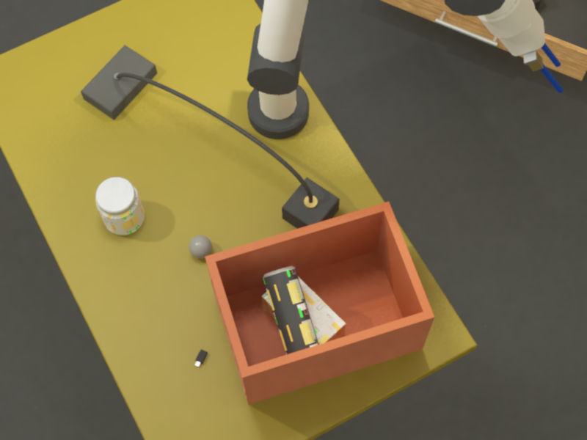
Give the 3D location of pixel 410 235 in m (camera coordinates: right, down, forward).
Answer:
(0.296, 0.040, 2.616)

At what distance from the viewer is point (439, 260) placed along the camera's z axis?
258.8 cm

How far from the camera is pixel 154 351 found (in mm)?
1704

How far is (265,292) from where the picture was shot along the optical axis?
1.740 meters

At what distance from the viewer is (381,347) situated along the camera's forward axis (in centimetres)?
160.5

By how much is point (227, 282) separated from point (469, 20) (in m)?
1.120

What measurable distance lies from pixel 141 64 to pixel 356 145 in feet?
3.108

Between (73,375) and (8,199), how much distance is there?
20.14 inches

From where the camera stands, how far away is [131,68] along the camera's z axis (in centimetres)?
188.3

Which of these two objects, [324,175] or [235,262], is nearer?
[235,262]

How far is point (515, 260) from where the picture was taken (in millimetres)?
2586

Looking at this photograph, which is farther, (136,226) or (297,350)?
(136,226)

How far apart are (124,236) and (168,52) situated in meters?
0.377

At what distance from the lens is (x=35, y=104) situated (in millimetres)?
1893

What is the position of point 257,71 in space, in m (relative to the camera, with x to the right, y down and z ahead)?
(-0.059, -0.240, 1.667)

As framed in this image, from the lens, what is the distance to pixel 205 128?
1869 mm

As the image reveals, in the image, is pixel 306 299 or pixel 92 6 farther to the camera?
pixel 92 6

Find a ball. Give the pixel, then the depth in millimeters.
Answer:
(200, 246), 1736 millimeters
